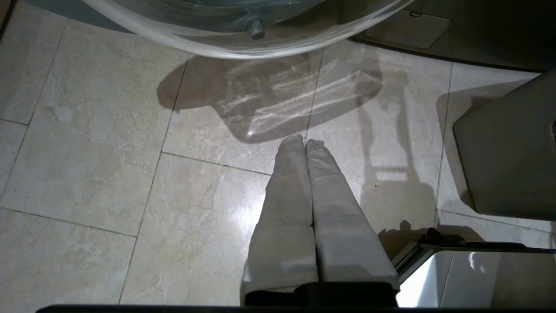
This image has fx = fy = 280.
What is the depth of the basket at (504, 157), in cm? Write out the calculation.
Real size ~ 24.8 cm
Edges: (504, 94), (504, 216)
Size in pixels = 216 - 94 = 122 px
Distance = focal length * real size / size in pixels = 280 * 24.8 / 122 = 56.9 cm
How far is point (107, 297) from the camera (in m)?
0.62
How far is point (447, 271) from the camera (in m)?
0.39
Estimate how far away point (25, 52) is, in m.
0.72
